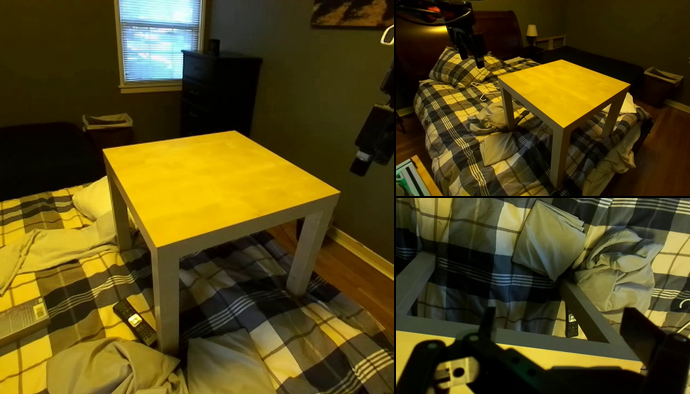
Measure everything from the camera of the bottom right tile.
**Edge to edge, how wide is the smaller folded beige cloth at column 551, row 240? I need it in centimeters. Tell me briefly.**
Approximately 21.3 cm.

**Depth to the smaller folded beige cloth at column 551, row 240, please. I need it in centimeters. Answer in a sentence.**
It's roughly 72.4 cm from the lens.

